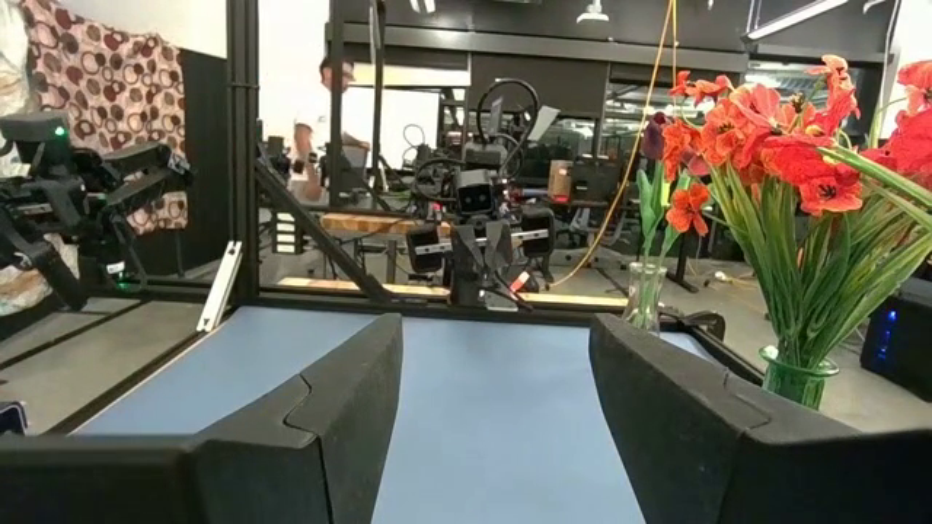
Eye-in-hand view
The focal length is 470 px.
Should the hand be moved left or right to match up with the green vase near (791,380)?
right
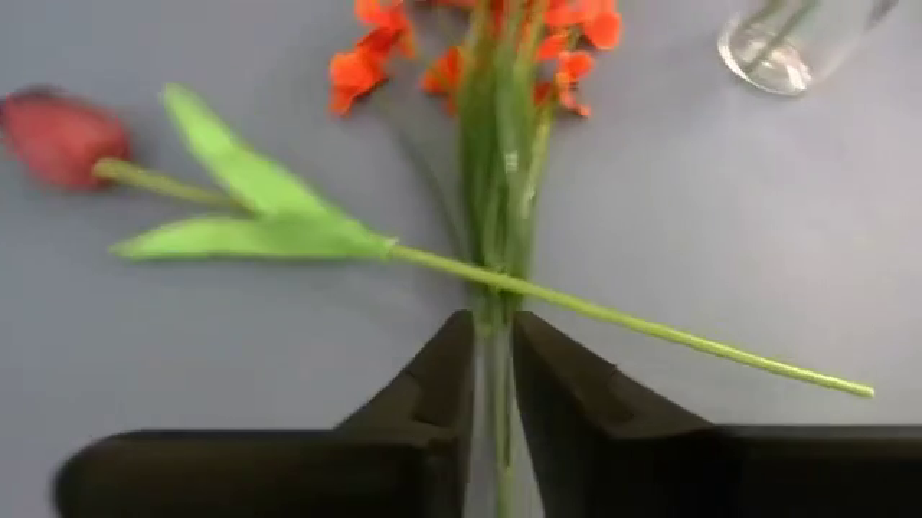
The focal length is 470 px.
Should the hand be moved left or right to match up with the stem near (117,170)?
left
